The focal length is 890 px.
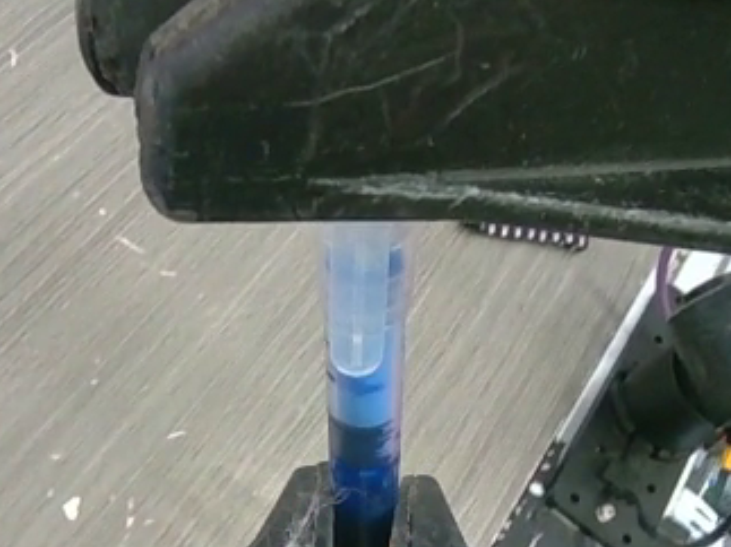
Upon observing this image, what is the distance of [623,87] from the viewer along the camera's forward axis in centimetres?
8.1

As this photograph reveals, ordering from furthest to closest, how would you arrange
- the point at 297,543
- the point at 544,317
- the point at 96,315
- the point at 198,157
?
the point at 544,317, the point at 96,315, the point at 297,543, the point at 198,157

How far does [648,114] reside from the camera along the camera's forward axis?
8.4 cm

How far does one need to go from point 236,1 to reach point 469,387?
1.588 ft

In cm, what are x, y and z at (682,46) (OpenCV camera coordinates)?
(2.8, -2.0, 8.0)

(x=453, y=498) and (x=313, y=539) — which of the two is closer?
(x=313, y=539)

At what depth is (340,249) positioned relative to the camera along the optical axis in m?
0.10

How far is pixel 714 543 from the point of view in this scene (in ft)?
1.72

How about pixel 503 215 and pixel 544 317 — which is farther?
pixel 544 317

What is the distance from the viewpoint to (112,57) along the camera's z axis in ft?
0.26

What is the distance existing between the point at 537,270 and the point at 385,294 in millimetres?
504

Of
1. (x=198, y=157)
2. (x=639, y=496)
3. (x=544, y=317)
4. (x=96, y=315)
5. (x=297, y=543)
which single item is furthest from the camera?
(x=544, y=317)

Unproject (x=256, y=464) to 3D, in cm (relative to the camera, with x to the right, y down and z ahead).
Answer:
(-5.8, 10.2, 46.6)

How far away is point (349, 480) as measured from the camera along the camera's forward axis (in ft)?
0.40

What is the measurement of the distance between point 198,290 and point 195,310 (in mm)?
13

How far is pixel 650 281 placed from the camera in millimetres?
631

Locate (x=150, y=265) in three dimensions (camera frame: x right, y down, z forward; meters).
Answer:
(-0.120, -0.004, 0.501)

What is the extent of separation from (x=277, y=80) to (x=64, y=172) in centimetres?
47.5

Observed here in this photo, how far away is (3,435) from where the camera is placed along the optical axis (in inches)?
16.86

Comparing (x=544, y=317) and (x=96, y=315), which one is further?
(x=544, y=317)

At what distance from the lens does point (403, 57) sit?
70mm

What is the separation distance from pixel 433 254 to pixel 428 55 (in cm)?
50.5

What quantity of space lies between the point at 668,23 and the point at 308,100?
0.03 m
